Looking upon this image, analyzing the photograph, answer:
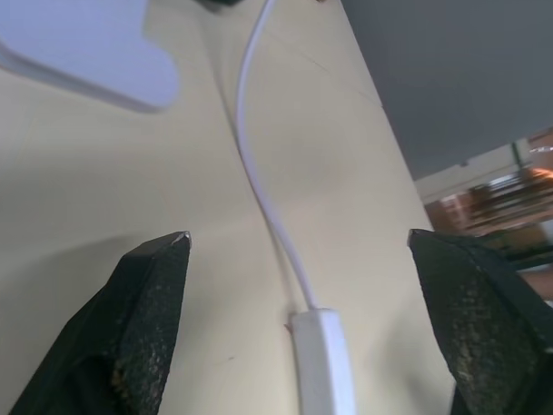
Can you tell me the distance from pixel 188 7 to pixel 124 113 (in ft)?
0.37

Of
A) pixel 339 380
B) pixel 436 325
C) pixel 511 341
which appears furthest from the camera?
pixel 339 380

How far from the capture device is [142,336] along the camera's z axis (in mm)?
66

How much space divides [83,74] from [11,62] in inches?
0.88

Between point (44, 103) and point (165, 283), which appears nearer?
point (165, 283)

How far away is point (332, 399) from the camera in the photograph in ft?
0.56

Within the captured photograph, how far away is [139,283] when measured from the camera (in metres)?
0.07

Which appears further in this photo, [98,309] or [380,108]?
[380,108]

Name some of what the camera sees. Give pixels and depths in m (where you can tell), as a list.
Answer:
- switch (325, 372): 0.175 m
- cord (248, 163)

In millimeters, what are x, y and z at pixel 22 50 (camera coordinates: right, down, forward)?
(-81, -50, 111)

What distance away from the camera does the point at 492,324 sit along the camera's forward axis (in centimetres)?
6.7

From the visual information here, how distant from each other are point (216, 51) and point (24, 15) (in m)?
0.14

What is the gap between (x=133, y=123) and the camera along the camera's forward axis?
0.510 feet

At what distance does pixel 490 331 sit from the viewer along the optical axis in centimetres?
6.7

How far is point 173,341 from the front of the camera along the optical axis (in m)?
0.09

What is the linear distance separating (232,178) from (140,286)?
0.455 ft

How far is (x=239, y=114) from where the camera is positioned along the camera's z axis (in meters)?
0.23

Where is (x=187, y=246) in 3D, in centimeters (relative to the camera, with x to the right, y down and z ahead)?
(-2.6, 1.2, 10.6)
